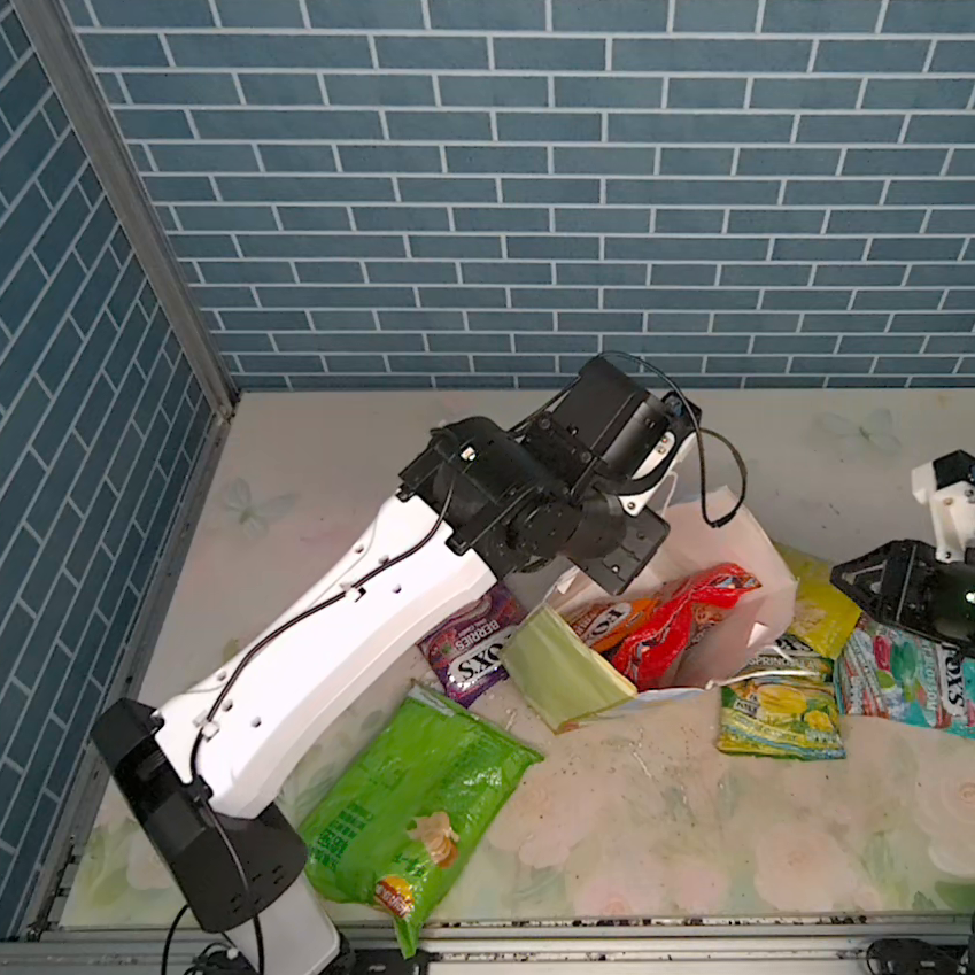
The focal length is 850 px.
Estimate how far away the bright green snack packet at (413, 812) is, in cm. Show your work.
Edges: (343, 760), (483, 863)
Physical size ≈ 17.3 cm
Size in pixels = √((483 - 343)² + (863 - 760)²) = 174 px
Distance from the camera = focal length × physical size / size in pixels = 850 × 17.3 / 174 = 84.5 cm
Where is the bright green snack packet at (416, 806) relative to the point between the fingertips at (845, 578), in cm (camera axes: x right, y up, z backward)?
-39.1, -23.6, -9.6
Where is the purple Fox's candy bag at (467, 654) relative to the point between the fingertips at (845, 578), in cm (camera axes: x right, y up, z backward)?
-35.8, -11.2, -21.4
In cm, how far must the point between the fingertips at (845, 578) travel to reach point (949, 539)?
10.5
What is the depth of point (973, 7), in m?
0.860
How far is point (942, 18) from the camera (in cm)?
86.6
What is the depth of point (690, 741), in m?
0.906
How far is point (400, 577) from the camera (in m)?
0.442
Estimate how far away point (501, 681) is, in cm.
93.2
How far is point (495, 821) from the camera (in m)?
0.840
